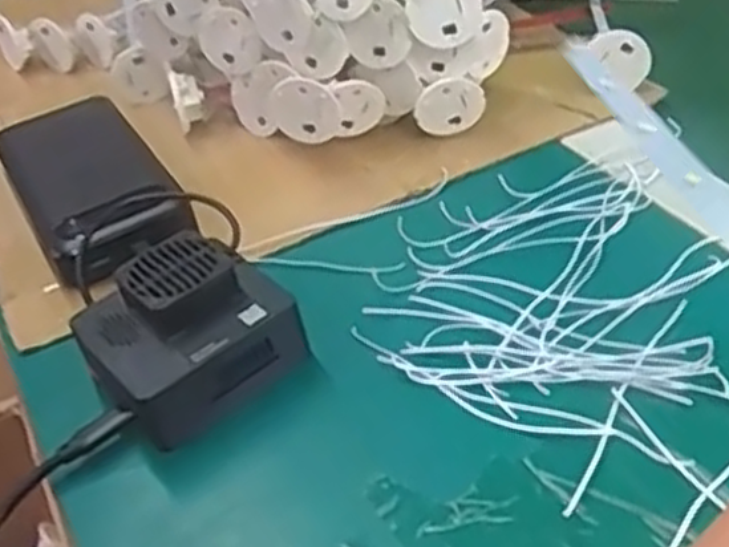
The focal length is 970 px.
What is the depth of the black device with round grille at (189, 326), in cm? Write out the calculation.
Edges: (105, 396), (270, 277)
Actual size ≈ 8.6 cm
Size in pixels = √((270 − 105)² + (396 − 277)²) = 203 px
Depth = focal length × actual size ÷ size in pixels = 970 × 8.6 ÷ 203 = 41.1 cm
